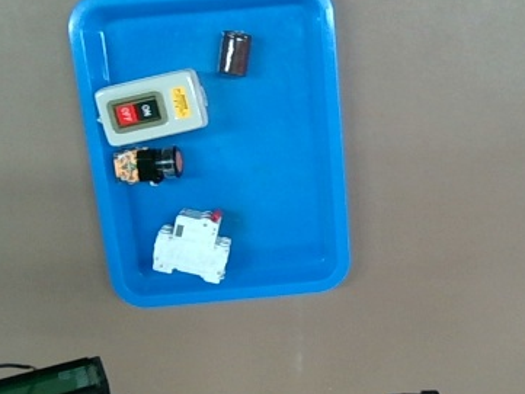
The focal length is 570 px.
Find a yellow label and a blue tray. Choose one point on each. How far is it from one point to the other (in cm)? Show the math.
Yellow label: pixel (181, 103), depth ≈ 55.3 cm
Blue tray: pixel (265, 162), depth ≈ 61.9 cm
Difference across the image ≈ 9.5 cm
Depth difference = 61.9 - 55.3 = 6.6 cm
Distance = sqrt(difference across the image^2 + depth difference^2) = sqrt(9.5^2 + 6.6^2) = 11.6 cm
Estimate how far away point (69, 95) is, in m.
0.60
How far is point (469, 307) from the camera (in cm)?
66.9
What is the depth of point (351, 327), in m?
0.67
